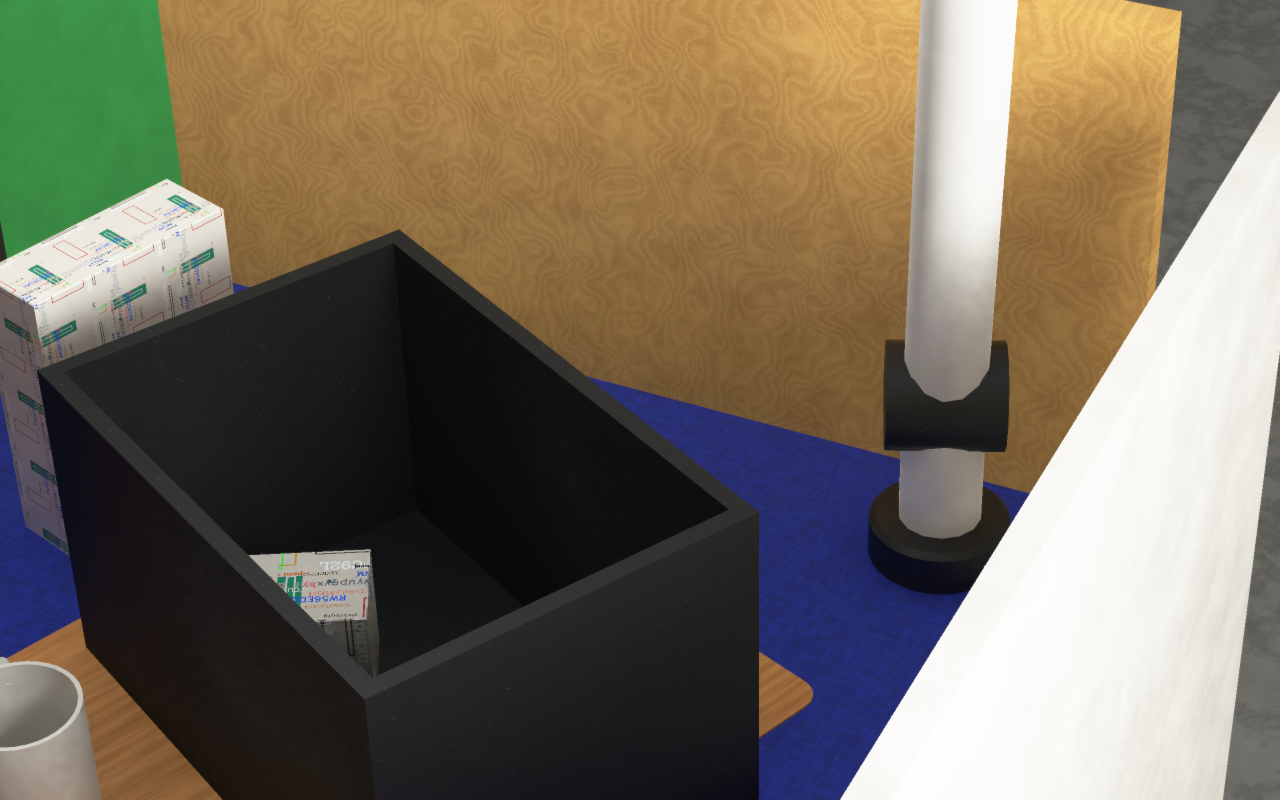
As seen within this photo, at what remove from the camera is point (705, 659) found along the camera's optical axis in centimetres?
165.6

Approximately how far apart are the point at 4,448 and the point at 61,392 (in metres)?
0.351

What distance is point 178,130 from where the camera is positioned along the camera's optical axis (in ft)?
7.614

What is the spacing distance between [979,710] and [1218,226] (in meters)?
0.399

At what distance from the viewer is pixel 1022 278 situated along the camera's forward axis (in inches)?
79.82

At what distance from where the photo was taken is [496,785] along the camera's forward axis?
159.7 cm

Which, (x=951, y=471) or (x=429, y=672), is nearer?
(x=429, y=672)

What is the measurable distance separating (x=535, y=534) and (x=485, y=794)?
0.933 ft

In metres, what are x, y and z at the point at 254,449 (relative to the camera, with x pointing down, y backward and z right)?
(0.032, -1.874, -0.250)

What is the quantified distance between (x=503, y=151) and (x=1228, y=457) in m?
0.651

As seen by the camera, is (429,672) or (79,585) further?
(79,585)

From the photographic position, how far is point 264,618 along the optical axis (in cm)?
158.2

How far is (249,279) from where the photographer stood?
2.376 metres

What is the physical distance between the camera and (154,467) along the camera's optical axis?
5.483 feet

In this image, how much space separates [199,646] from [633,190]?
1.962ft

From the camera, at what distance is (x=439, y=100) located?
2180mm

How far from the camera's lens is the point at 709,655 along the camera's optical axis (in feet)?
5.436

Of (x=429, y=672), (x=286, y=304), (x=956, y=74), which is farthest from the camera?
(x=286, y=304)

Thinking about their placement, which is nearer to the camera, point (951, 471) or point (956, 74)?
point (956, 74)

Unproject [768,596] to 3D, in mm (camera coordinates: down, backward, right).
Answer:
(130, -1910, 85)

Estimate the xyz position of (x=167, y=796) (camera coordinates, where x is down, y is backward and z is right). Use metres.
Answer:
(0.243, -1.765, -0.289)

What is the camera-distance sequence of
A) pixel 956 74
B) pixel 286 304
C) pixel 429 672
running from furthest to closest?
pixel 286 304, pixel 956 74, pixel 429 672
